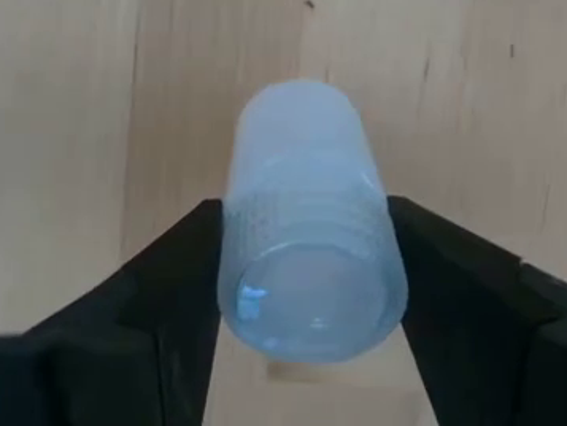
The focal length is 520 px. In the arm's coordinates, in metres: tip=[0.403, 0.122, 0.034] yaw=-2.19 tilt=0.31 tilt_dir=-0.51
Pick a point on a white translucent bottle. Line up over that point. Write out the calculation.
White translucent bottle: at (313, 282)
Going straight down, the gripper lands at: (310, 225)
Offset right in the image ≈ -0.001 m
Offset up in the image ≈ -0.004 m
Image right, in the arm's axes = (cos(yaw), sin(yaw)) = (cos(-2.19), sin(-2.19)) = (-0.580, -0.814)
Image up, in the arm's axes = (-sin(yaw), cos(yaw)) = (0.814, -0.580)
Move = offset right × image right + offset up × image up = -0.001 × (-0.580, -0.814) + (-0.004) × (0.814, -0.580) = (-0.003, 0.003) m
Target = tip + move = (0.403, 0.122) + (-0.003, 0.003) = (0.400, 0.125) m
Distance to move = √((-0.003)² + 0.003²) = 0.004 m
Lined up to begin with (within 0.02 m)? 0.004 < 0.02, so yes
